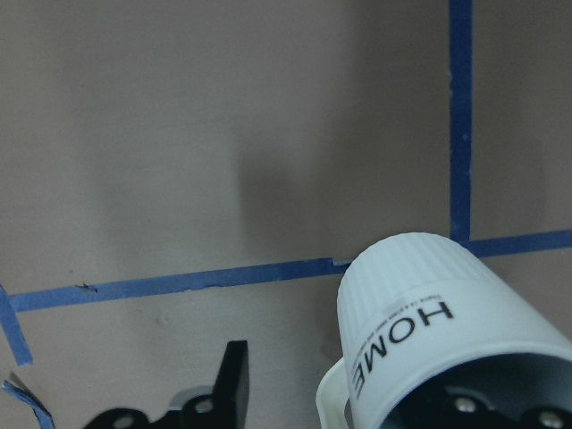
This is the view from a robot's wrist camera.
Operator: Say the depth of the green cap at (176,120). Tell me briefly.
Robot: There isn't a green cap in this view.
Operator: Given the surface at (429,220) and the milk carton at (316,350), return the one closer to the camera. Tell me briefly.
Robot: I can't tell, because I don't see any milk carton.
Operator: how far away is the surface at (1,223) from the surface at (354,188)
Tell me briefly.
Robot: About 17.5 cm.
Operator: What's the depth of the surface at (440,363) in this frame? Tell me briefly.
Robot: Depth: 11.9 cm.
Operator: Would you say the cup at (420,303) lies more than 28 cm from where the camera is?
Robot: No.
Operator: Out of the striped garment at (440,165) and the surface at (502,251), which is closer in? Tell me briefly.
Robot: I can't answer that: there isn't a striped garment in the photo.
